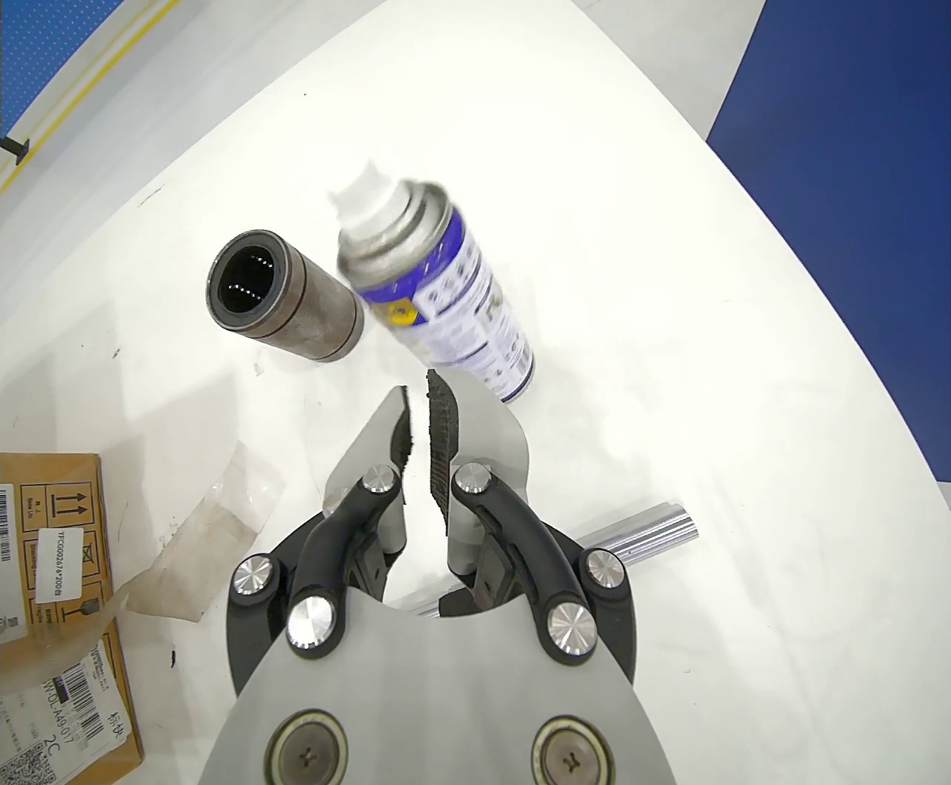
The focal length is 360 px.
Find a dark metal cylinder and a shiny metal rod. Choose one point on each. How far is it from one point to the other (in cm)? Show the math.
Dark metal cylinder: pixel (284, 296), depth ≈ 16.1 cm
Shiny metal rod: pixel (638, 531), depth ≈ 16.0 cm
Gap across the image ≈ 19.3 cm
Depth gap = 16.1 - 16.0 = 0.1 cm
Distance = sqrt(gap across the image^2 + depth gap^2) = sqrt(19.3^2 + 0.1^2) = 19.3 cm
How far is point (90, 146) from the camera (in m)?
1.52
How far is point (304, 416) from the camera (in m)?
0.23
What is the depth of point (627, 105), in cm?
19.8
